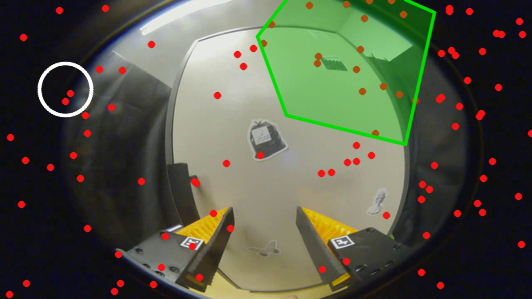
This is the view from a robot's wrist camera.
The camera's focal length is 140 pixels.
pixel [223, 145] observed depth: 6.8 inches
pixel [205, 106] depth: 7.2 inches
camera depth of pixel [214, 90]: 7.2 inches
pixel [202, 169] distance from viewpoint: 6.9 inches
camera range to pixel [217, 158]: 6.8 inches
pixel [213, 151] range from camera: 6.8 inches
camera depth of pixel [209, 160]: 6.8 inches
